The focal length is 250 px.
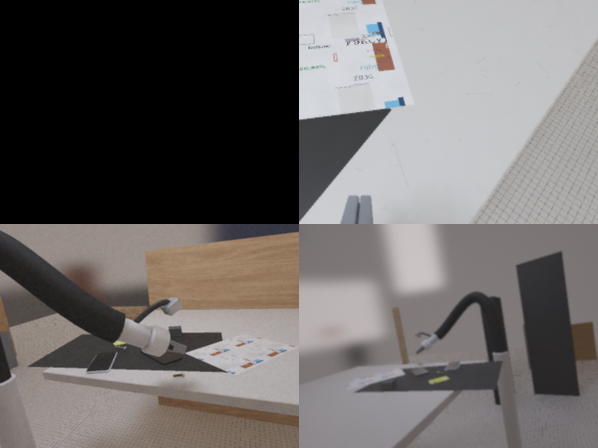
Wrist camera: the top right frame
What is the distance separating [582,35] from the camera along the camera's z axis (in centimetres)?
37.2

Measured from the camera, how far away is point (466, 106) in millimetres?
256

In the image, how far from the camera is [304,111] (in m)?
0.203

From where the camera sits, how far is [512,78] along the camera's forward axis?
0.970ft

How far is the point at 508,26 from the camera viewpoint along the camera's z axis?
1.154ft
